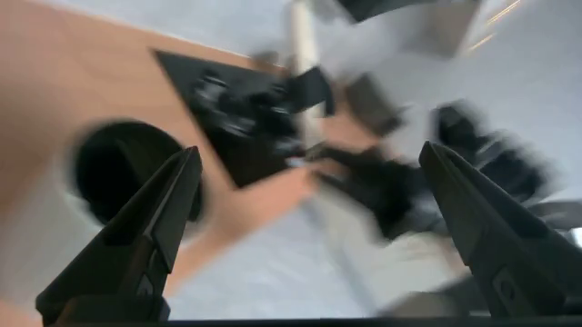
Less than 84 cm between the lens and point <25, 133>? yes
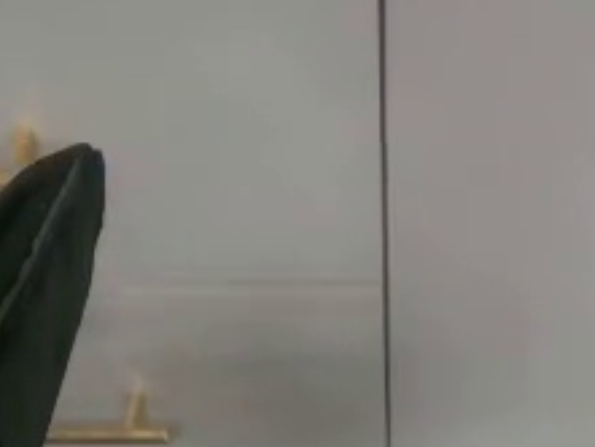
Less than 57 cm between the lens and point <456, 162>? yes
